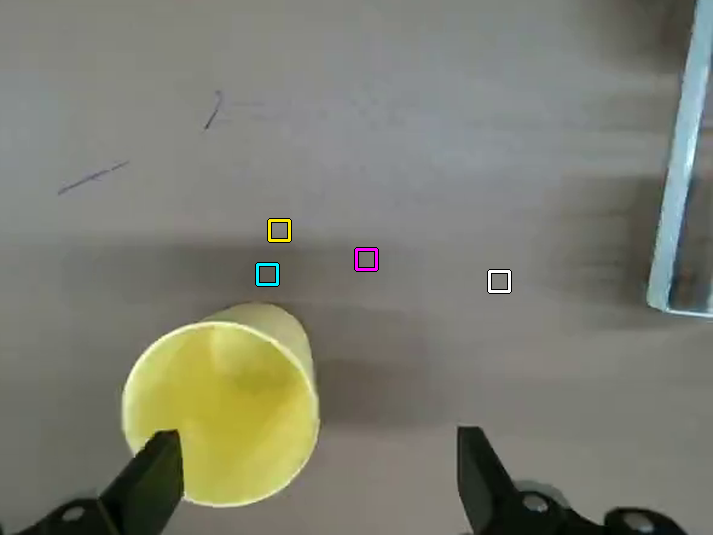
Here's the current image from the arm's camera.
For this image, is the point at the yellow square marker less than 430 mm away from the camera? Yep
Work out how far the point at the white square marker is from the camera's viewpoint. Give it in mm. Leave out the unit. 258
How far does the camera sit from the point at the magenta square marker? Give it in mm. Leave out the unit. 255
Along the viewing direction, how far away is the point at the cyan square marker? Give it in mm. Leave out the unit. 256
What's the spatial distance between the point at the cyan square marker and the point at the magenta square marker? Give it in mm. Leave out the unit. 55
